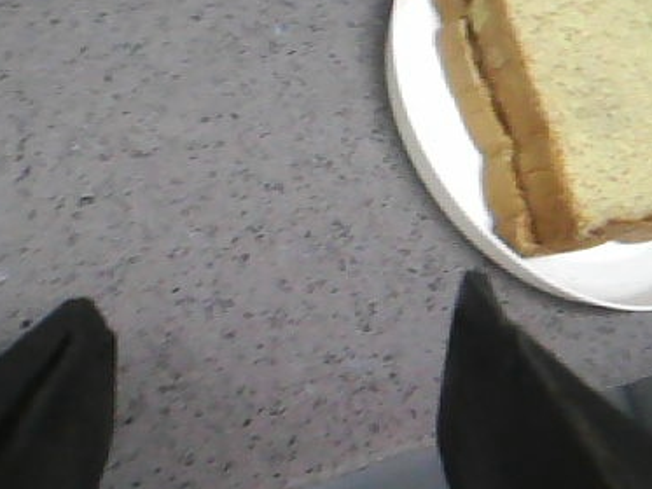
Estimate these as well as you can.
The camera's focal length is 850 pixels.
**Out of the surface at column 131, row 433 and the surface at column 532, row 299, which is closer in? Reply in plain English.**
Between the surface at column 131, row 433 and the surface at column 532, row 299, the lens is nearest to the surface at column 131, row 433.

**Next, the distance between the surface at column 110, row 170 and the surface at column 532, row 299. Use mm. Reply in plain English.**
A straight line from the surface at column 110, row 170 to the surface at column 532, row 299 would be 164 millimetres long.

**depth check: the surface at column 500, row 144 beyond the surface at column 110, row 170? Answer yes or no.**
yes

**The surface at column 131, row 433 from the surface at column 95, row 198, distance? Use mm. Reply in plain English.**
Taking depth into account, the surface at column 131, row 433 and the surface at column 95, row 198 are 72 millimetres apart.

